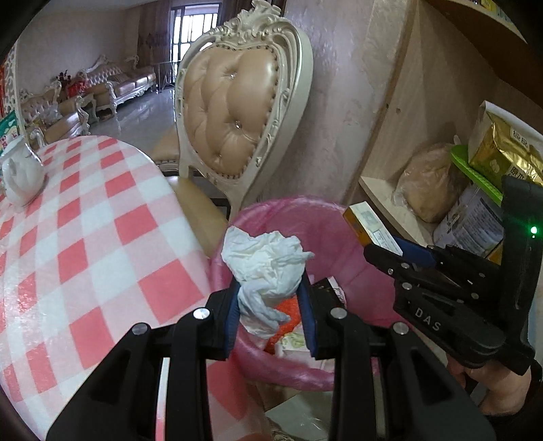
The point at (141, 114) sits 2.649 m from the camera.
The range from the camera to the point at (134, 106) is 2.947 m.
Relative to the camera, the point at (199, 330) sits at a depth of 0.069 m.
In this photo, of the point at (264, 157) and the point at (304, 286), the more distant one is the point at (264, 157).
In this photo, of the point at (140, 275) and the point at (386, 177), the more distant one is the point at (386, 177).
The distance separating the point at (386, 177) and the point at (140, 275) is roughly 0.411 m.
